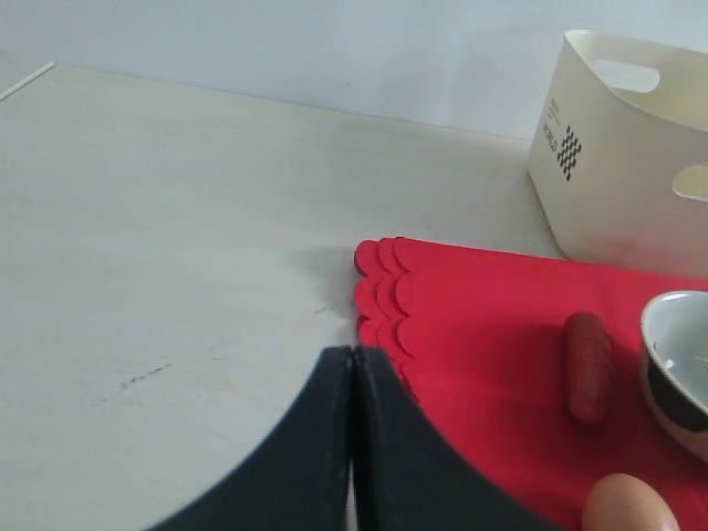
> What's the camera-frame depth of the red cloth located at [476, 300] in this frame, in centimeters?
39.2
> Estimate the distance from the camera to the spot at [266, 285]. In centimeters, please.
38.9
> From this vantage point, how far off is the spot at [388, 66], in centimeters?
63.0
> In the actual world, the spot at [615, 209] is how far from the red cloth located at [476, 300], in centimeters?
13.3
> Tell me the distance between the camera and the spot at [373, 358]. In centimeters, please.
10.9
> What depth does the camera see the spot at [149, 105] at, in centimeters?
60.0
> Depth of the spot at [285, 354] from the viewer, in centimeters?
33.9
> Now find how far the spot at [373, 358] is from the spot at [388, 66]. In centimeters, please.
56.9
